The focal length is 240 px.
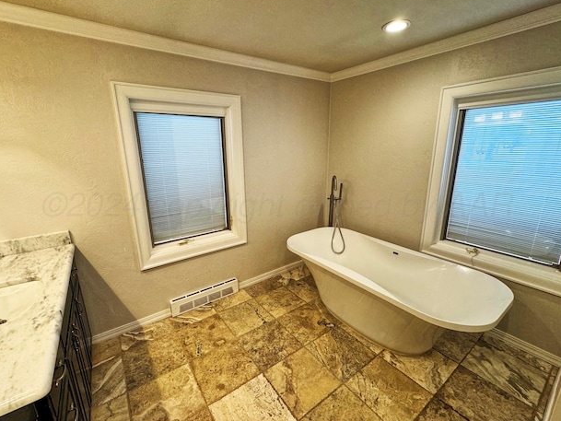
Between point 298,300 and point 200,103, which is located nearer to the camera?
point 200,103

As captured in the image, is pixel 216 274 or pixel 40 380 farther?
pixel 216 274

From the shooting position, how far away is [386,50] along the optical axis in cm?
214

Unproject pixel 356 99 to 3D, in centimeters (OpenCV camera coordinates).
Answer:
(85, -124, 267)

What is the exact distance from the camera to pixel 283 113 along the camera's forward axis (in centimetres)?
260

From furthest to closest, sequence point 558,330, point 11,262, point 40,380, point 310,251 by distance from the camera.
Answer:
point 310,251 → point 558,330 → point 11,262 → point 40,380

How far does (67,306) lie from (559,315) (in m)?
3.16

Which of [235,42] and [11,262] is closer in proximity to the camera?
[11,262]

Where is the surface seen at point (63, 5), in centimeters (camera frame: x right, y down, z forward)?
(-126, -119, 135)

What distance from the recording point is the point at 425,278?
219 centimetres

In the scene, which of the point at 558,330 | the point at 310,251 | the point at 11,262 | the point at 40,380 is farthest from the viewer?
the point at 310,251

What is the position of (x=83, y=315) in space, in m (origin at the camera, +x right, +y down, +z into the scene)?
(-1.44, 0.76, 1.74)

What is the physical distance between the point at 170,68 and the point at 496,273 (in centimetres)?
308

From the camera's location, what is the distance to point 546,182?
1752 millimetres

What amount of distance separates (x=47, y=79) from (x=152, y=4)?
0.84 meters

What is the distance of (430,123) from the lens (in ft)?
7.07

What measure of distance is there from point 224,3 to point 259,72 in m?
0.99

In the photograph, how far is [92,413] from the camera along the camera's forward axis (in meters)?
1.47

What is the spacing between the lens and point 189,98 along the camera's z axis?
2001 mm

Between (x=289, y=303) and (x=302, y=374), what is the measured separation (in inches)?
31.3

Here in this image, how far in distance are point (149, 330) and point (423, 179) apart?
283cm

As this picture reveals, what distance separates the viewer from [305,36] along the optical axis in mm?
1828

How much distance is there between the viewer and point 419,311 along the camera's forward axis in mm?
1498
